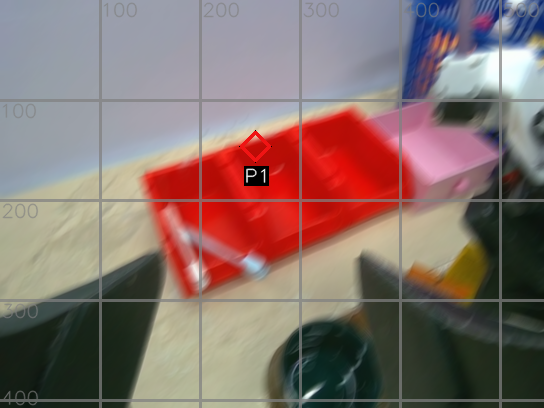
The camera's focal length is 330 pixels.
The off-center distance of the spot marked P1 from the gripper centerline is 2.4 cm to the left.
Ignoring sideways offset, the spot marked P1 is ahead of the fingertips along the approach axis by 33.6 cm.
